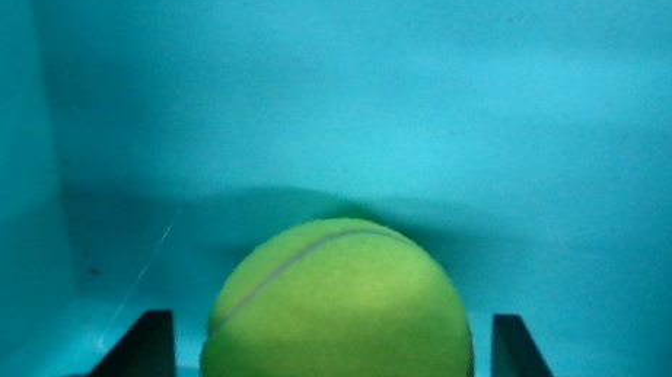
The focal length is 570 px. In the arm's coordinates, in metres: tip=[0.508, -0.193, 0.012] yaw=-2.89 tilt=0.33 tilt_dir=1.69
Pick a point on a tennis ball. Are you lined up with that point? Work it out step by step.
Tennis ball: at (338, 344)
Spot straight below the gripper: (342, 295)
Error right in the picture ≈ 0.004 m
Error up in the picture ≈ 0.024 m (measured in the arm's xy plane; from this camera angle, the point appears below the landing spot)
Picture right, in the arm's axes = (cos(yaw), sin(yaw)) = (cos(-2.89), sin(-2.89)) = (-0.969, -0.249)
Picture up, in the arm's axes = (-sin(yaw), cos(yaw)) = (0.249, -0.969)
Move = error right · picture right + error up · picture up = 0.004 · (-0.969, -0.249) + 0.024 · (0.249, -0.969) = (0.002, -0.024) m
New position = tip + move = (0.508, -0.193) + (0.002, -0.024) = (0.510, -0.217) m
Length of the move = √(0.002² + (-0.024)²) = 0.024 m
Lined up (within 0.02 m)? 0.024 ≥ 0.02, so no
